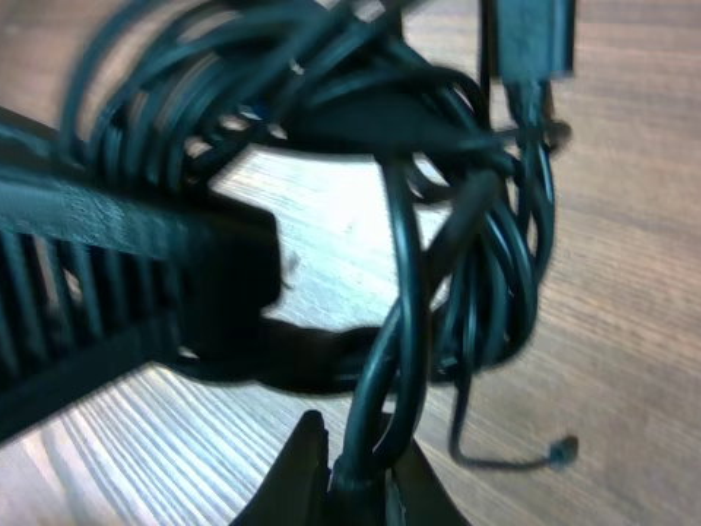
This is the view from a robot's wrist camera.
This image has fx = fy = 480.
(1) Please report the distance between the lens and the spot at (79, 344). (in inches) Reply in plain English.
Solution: That's 3.2 in.
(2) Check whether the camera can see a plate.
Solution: No
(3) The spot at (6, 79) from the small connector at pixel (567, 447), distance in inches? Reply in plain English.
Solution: roughly 30.8 in
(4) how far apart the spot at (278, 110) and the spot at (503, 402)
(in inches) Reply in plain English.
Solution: Estimated: 7.2 in.
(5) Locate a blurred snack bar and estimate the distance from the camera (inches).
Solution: No blurred snack bar in view, so I can't say.
